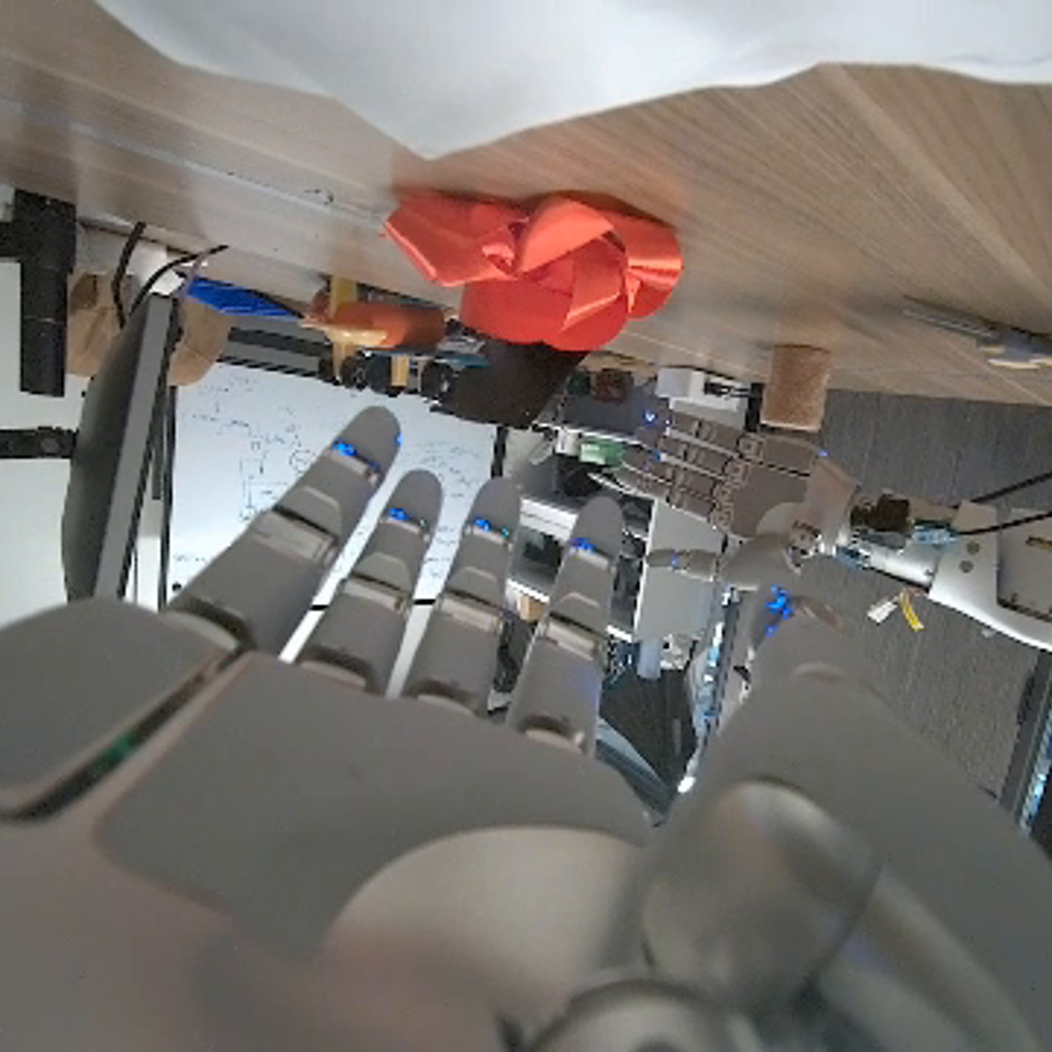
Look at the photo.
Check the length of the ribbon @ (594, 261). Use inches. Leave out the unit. 6.1
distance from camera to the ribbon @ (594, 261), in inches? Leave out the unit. 15.5
